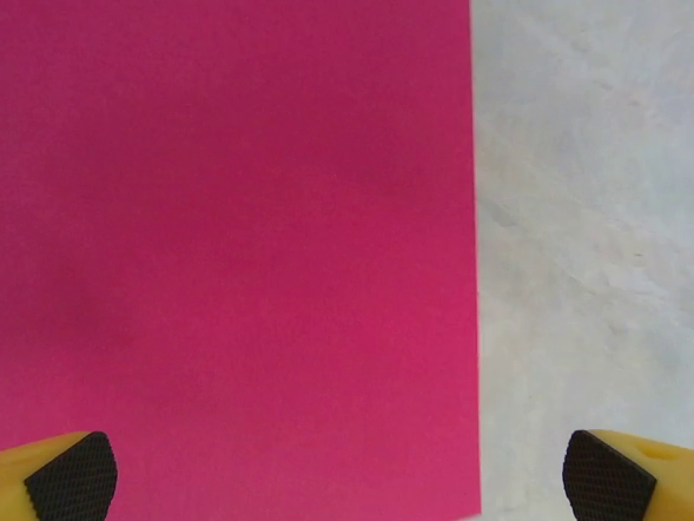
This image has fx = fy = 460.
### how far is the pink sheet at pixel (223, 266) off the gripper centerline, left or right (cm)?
3.1 centimeters left

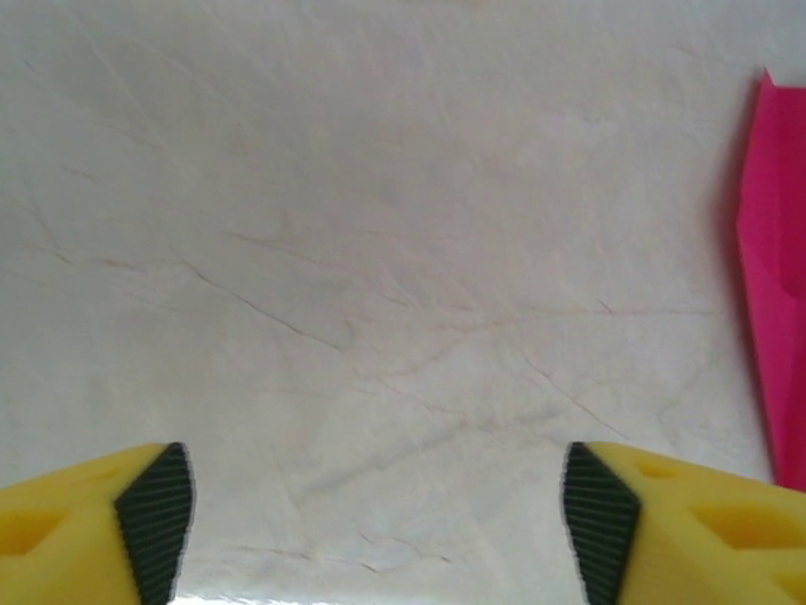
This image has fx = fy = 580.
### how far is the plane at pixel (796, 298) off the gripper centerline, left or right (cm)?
19.4 centimeters right

